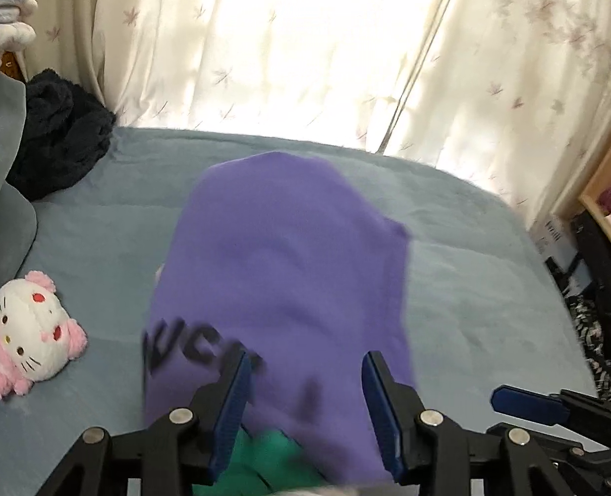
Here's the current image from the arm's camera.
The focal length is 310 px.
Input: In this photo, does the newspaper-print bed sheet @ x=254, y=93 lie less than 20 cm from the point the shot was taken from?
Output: Not visible.
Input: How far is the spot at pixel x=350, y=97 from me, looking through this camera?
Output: 86 cm.
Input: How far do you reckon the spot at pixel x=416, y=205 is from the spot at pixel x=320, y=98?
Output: 43 cm.
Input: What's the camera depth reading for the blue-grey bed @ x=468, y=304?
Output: 61 cm.
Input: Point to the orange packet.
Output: Not found.
